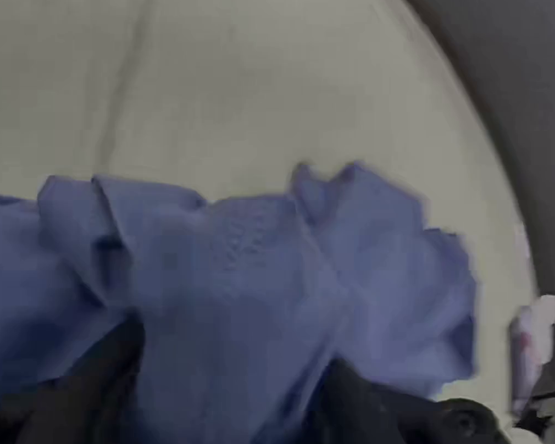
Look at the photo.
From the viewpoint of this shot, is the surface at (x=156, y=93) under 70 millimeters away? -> No
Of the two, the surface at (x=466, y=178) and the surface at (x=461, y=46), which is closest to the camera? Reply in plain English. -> The surface at (x=466, y=178) is nearer.
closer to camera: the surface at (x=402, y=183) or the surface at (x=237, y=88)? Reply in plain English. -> The nearer one is the surface at (x=237, y=88).
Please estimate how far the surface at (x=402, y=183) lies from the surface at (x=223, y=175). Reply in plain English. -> Roughly 207 millimeters.
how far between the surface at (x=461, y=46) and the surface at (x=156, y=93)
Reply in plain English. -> Just about 991 millimeters.
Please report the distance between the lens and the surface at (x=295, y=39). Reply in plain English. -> About 284 millimeters from the camera.
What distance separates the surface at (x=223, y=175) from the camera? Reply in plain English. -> I'd say 175 millimeters.
